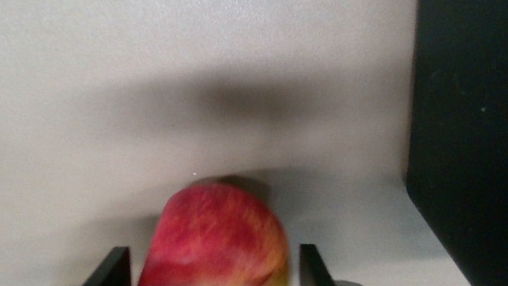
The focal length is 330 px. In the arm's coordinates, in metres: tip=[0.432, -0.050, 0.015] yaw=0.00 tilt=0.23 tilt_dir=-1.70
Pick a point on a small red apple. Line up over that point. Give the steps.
Small red apple: pixel (215, 272)
Where the gripper would land: (216, 256)
Error right in the picture ≈ 0.004 m
Error up in the picture ≈ 0.022 m (measured parallel to the ground, though from here the point appears below the landing spot)
Picture right, in the arm's axes = (cos(yaw), sin(yaw)) = (cos(0.00), sin(0.00)) = (1.000, 0.000)
Picture up, in the arm's axes = (-sin(yaw), cos(yaw)) = (0.000, 1.000)
Move = error right × picture right + error up × picture up = 0.004 × (1.000, 0.000) + 0.022 × (0.000, 1.000) = (0.004, 0.022) m
Target = tip + move = (0.432, -0.050) + (0.004, 0.022) = (0.436, -0.028) m
Length of the move = √(0.004² + 0.022²) = 0.022 m
Already lined up (within 0.02 m)? 0.022 ≥ 0.02, so no
